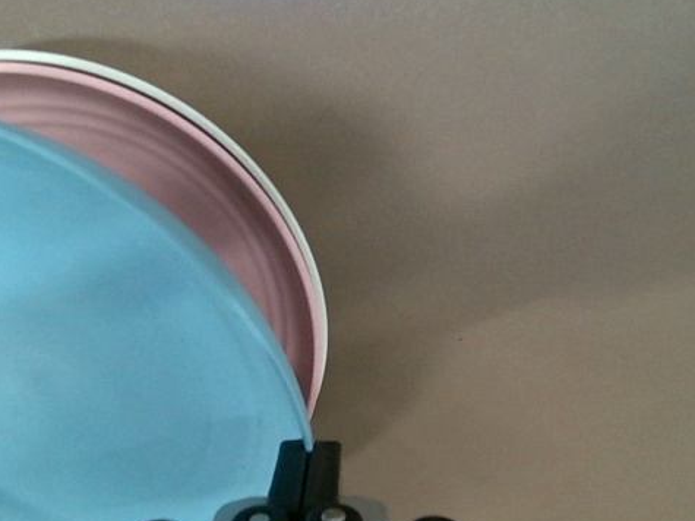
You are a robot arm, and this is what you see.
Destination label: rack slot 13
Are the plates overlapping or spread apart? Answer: Overlapping
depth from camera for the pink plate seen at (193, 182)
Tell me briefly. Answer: Around 19.0 centimeters.
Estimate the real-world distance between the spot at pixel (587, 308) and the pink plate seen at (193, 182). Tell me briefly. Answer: roughly 16.5 centimeters
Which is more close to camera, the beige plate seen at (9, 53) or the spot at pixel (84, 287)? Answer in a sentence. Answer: The closer one is the spot at pixel (84, 287).
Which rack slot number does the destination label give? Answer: Slot 13
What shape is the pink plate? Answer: Round
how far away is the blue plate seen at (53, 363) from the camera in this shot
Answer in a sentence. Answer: It's about 17.5 centimeters away.
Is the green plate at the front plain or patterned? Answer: It's blue, not green, and plain.
